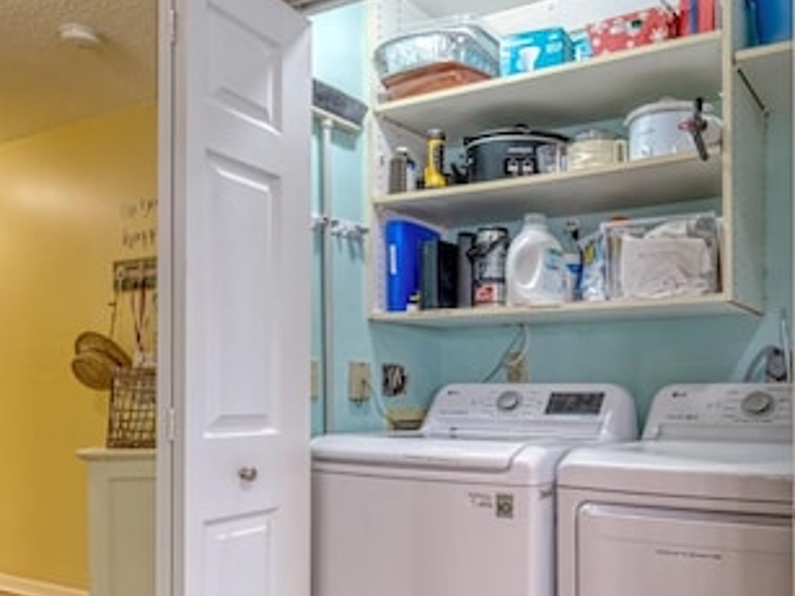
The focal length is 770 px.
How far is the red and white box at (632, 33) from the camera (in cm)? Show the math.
Endpoints: (587, 40), (678, 19)
True size ~ 24.1 cm
Size in the image = sqrt((678 - 587)**2 + (40 - 19)**2) = 93 px
Depth = focal length * true size / size in the image = 770 * 24.1 / 93 = 199.5 cm
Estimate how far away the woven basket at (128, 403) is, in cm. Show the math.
Endpoints: (131, 367), (131, 449)
True size ~ 24.4 cm
Size in the image = 449 - 367 = 82 px
Depth = focal length * true size / size in the image = 770 * 24.4 / 82 = 229.1 cm
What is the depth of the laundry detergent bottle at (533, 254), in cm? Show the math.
Endpoints: (538, 213), (538, 306)
True size ~ 26.7 cm
Size in the image = 306 - 213 = 93 px
Depth = focal length * true size / size in the image = 770 * 26.7 / 93 = 221.1 cm
